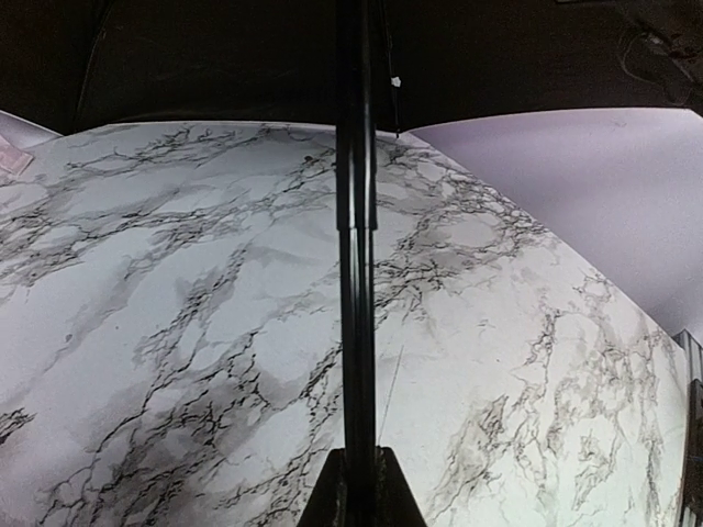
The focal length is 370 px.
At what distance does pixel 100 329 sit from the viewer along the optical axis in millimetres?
192

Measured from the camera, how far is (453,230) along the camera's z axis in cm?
38.2

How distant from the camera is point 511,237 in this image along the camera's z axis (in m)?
0.412

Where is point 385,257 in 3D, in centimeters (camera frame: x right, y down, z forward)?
(2.3, -1.1, 31.7)

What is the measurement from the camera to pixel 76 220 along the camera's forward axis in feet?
0.799

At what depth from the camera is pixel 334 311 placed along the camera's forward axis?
260mm

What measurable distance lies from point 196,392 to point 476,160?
519 mm

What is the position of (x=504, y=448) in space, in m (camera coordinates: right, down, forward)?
(0.097, 0.118, 0.214)

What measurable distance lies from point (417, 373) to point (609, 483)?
182 mm

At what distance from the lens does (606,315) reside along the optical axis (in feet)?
1.186

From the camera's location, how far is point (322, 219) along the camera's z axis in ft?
1.089

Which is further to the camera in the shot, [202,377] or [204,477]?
[202,377]

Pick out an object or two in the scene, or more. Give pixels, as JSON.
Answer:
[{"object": "shaft", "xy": [354, 276]}]

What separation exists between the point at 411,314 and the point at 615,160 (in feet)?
1.287

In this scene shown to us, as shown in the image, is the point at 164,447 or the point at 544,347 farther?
the point at 544,347

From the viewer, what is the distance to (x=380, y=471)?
7.9 cm

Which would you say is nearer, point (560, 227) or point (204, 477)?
point (204, 477)

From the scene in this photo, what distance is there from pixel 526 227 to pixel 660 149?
0.757 feet
